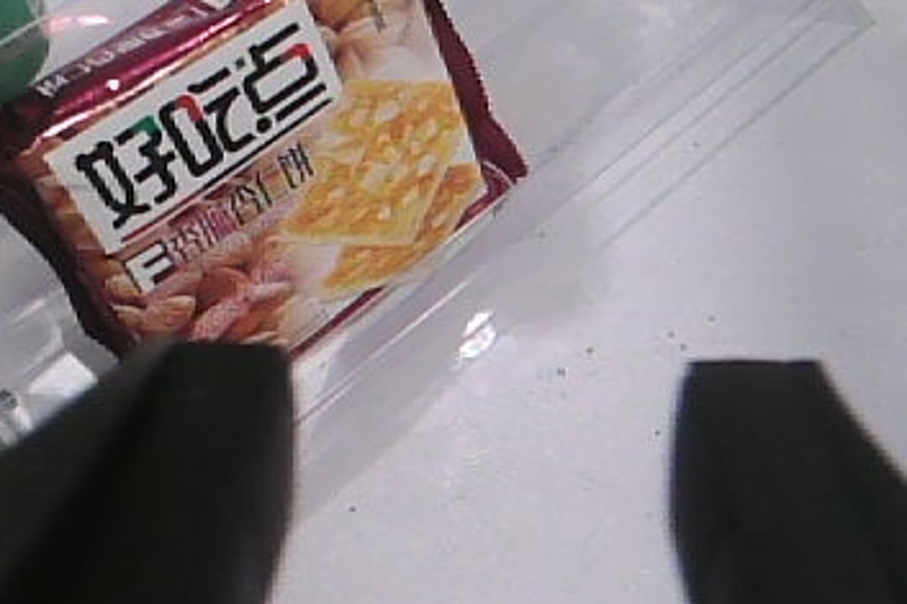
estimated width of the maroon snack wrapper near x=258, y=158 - 14 centimeters.
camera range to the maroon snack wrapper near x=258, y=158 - 35 centimeters.
